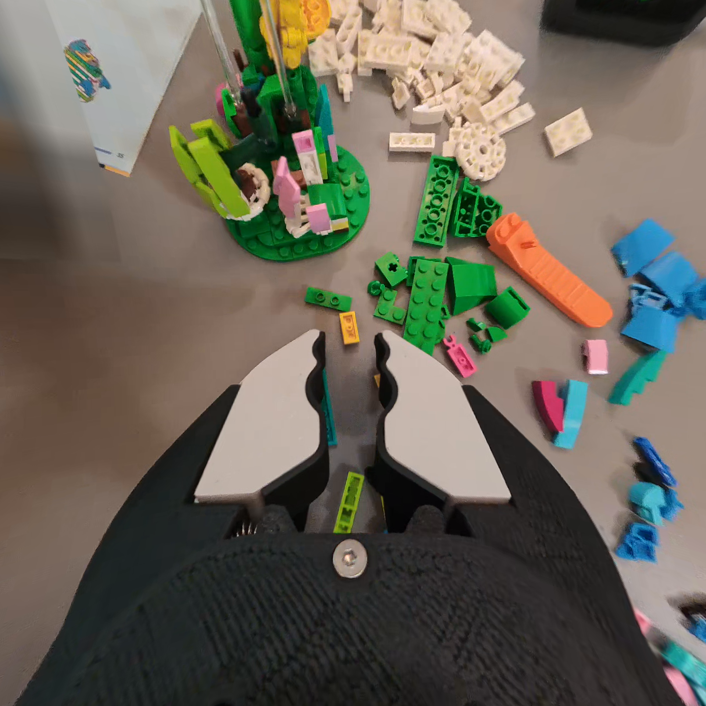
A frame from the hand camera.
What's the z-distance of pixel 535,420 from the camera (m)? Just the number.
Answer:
0.149
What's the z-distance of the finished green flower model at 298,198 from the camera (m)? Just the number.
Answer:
0.123
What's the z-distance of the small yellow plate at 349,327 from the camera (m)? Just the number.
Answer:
0.154
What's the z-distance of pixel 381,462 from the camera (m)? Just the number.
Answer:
0.073
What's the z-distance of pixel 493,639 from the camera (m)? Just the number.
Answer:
0.041
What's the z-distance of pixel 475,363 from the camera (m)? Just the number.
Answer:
0.153
